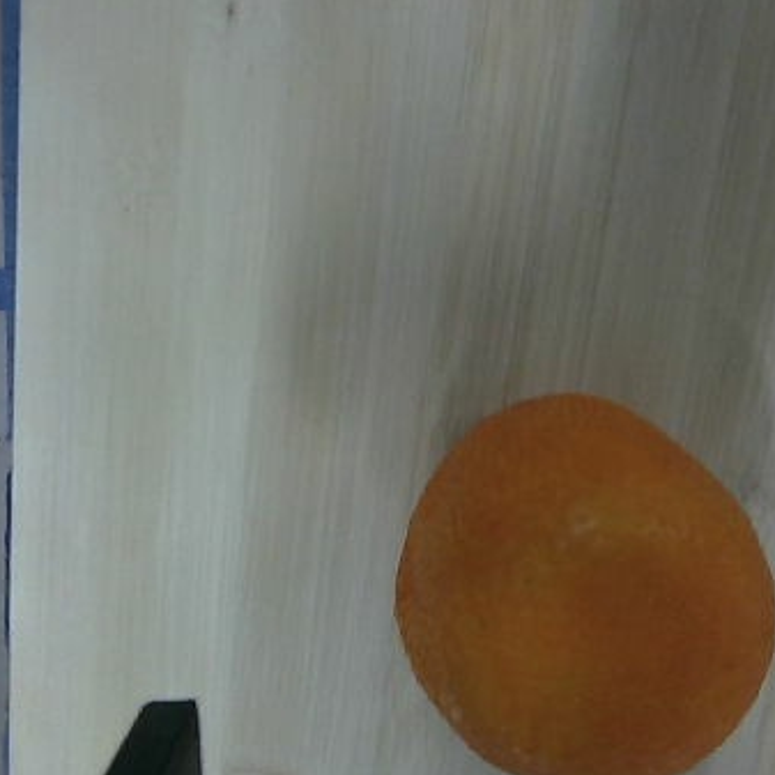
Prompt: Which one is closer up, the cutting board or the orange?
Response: the orange

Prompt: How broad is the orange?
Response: 7.4 cm

